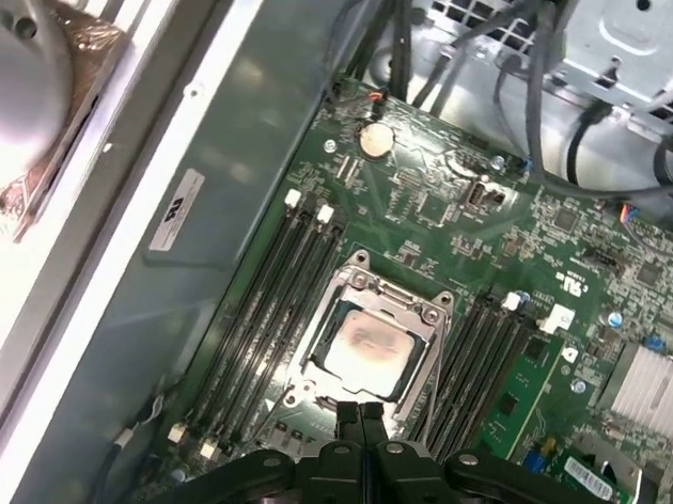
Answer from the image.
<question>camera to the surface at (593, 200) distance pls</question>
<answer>10.0 inches.</answer>
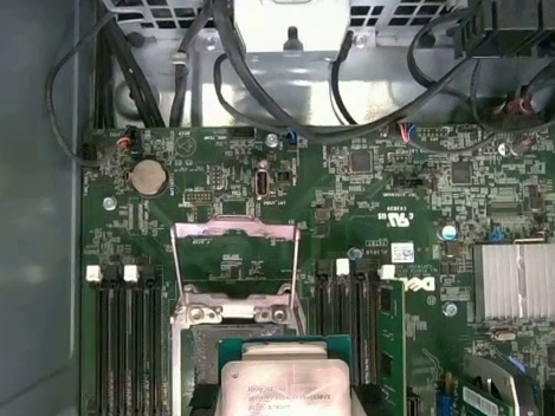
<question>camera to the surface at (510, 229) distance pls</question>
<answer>10.8 inches.</answer>
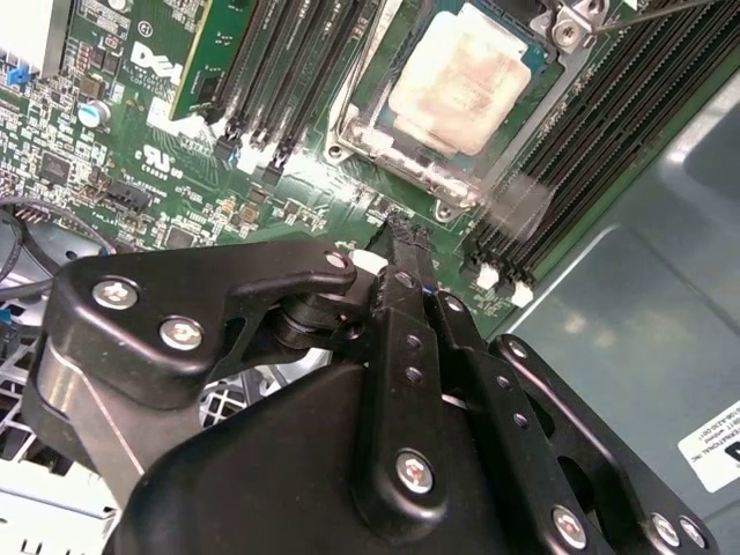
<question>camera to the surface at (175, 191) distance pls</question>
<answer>8.0 inches.</answer>
